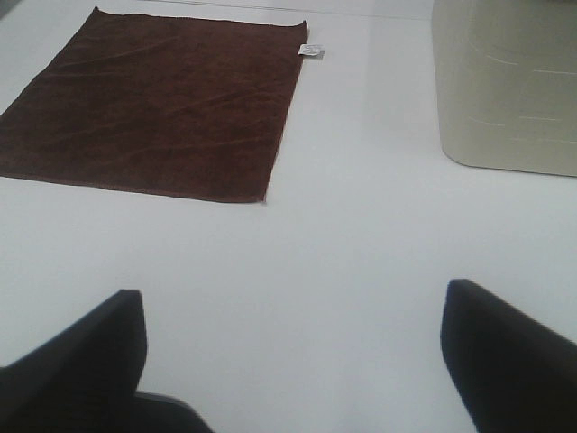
Q1. how far the spot at (272, 307) from the spot at (388, 303)
(A) 9.5 centimeters
(B) 43.9 centimeters
(C) 4.4 centimeters
(D) 20.4 centimeters
A1. A

Q2. distance from camera to the spot at (185, 27)?
(A) 6.8 centimeters
(B) 14.4 centimeters
(C) 64.0 centimeters
(D) 30.3 centimeters
A2. C

Q3. What depth would a depth sensor at the camera report for the spot at (173, 386)?
(A) 33.1 centimeters
(B) 16.2 centimeters
A3. A

Q4. how far apart the spot at (537, 387) and the spot at (185, 27)
(A) 23.4 centimeters
(B) 65.3 centimeters
(C) 32.9 centimeters
(D) 46.4 centimeters
A4. B

Q5. Does the camera see the spot at (537, 387) at a greater distance than the spot at (388, 303)?
(A) Yes
(B) No
A5. B

Q6. 50 centimeters: is the spot at (272, 307) farther than that from the camera?
(A) Yes
(B) No
A6. B

Q7. What's the range from the camera to the spot at (224, 68)?
(A) 14.8 centimeters
(B) 29.3 centimeters
(C) 58.0 centimeters
(D) 114.7 centimeters
A7. C

